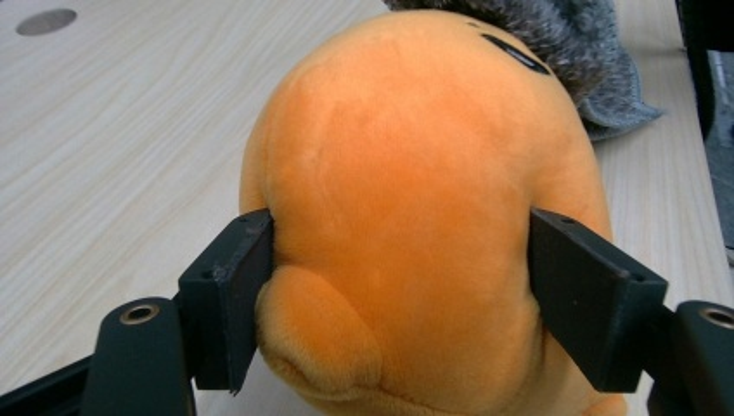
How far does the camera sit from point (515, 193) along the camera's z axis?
0.085 meters

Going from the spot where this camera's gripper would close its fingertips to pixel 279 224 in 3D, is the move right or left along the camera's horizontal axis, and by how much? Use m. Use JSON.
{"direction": "left", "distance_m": 0.030}

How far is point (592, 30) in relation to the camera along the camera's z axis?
5.76 inches

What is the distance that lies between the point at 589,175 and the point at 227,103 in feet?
0.756

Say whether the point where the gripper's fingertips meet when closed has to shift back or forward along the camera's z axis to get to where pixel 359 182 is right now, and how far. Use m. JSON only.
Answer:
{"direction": "back", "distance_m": 0.033}

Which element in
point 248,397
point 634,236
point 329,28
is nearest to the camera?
point 248,397

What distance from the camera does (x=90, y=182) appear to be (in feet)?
0.712

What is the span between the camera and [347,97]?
0.280 ft

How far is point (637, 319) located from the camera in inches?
2.58

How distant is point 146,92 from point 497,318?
28.6 cm

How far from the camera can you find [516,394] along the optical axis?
0.271 ft

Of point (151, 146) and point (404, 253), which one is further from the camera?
point (151, 146)

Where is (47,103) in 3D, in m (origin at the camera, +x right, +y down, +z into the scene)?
(-0.228, -0.075, 0.266)

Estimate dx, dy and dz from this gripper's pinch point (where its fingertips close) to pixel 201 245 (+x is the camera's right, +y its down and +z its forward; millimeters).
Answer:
(-92, 11, 74)

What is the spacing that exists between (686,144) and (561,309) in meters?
0.206

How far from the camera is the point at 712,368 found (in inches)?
2.03

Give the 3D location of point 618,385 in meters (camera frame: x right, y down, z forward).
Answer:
(0.047, 0.033, 0.069)

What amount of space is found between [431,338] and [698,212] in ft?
0.620

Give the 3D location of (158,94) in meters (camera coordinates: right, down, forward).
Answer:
(-0.148, -0.081, 0.265)

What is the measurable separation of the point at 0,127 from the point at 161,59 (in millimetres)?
113

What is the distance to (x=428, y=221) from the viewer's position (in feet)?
0.258

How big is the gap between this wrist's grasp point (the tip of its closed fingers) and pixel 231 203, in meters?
0.122

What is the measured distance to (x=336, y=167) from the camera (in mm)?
82

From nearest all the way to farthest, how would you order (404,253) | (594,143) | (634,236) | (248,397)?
(404,253) < (248,397) < (634,236) < (594,143)

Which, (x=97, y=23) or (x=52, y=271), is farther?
(x=97, y=23)

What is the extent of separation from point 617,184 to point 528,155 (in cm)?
14.8

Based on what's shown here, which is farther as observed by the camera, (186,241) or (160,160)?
(160,160)
